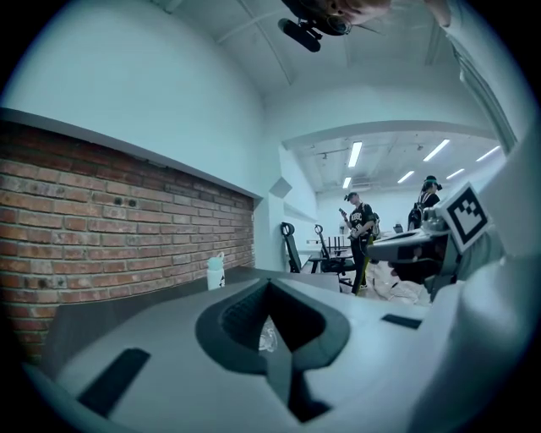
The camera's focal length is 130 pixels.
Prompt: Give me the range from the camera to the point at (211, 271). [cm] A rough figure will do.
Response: 54 centimeters

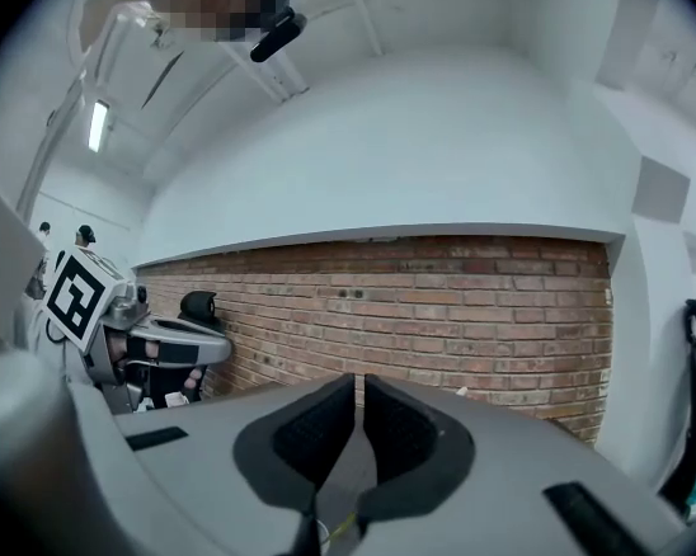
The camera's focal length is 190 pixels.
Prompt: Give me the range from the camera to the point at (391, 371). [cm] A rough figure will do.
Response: 64 centimeters

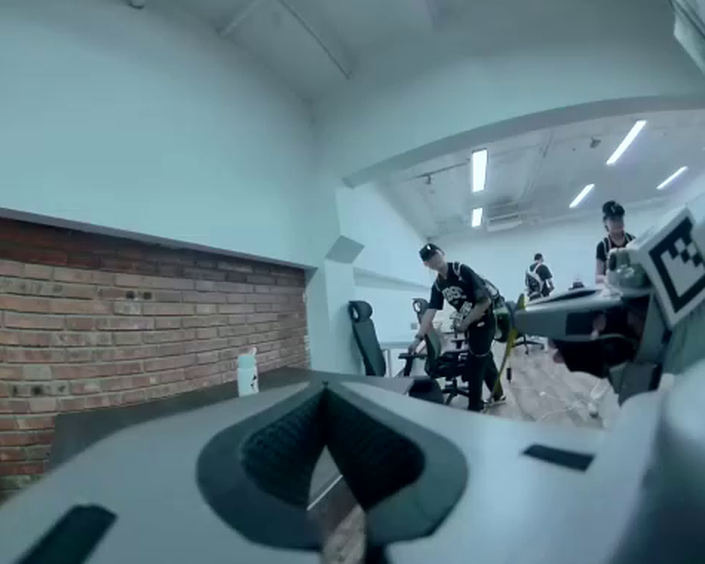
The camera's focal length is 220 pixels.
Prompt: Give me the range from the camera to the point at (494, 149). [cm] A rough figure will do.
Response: 279 centimeters

